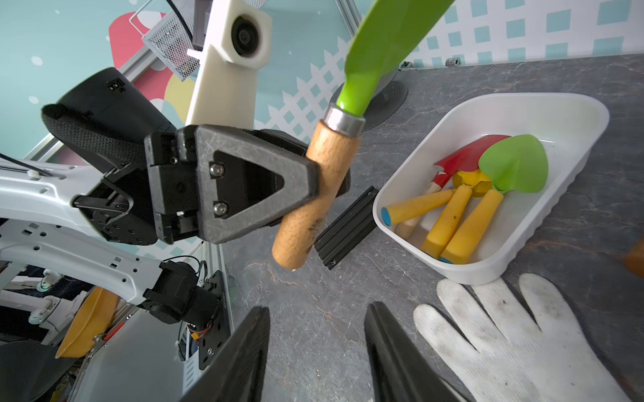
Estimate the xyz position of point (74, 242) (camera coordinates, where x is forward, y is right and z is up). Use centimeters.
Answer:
(32.9, -35.5, -6.6)

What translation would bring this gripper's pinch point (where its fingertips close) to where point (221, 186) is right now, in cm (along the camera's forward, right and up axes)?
(3.9, -5.7, 5.5)

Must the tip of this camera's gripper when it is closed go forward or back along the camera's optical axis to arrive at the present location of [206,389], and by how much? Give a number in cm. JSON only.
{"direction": "back", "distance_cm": 3.5}

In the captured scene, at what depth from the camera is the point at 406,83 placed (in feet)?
1.98

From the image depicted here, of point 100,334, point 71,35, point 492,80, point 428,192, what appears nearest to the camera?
point 428,192

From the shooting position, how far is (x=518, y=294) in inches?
9.13

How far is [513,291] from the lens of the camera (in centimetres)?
23.6

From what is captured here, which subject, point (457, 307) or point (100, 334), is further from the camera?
point (100, 334)

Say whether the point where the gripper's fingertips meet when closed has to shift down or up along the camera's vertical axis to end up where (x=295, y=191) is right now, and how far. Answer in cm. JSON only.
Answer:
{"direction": "up", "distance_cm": 5.2}

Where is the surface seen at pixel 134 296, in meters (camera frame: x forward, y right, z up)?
(0.366, -0.296, -0.155)

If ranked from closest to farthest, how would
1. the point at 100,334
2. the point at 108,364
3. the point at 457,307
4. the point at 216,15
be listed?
the point at 216,15, the point at 457,307, the point at 108,364, the point at 100,334

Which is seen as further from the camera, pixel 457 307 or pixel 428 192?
pixel 428 192

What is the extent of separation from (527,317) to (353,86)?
0.866 feet

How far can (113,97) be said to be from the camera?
163mm

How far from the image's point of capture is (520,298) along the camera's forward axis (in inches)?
9.00

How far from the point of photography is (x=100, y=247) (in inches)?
13.80

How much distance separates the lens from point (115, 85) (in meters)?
0.16

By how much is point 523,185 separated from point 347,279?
0.26m

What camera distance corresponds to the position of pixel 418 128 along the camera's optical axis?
1.548 feet

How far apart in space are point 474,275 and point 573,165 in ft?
0.45

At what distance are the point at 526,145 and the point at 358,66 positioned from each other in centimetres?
31.8

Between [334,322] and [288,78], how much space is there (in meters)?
0.63

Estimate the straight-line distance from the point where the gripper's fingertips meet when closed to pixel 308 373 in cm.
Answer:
27.4

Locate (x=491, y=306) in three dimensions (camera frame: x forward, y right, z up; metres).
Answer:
(0.231, 0.179, -0.107)

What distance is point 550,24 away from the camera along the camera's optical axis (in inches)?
15.04

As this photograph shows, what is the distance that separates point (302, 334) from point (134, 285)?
0.913 feet

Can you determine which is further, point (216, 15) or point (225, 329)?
point (225, 329)
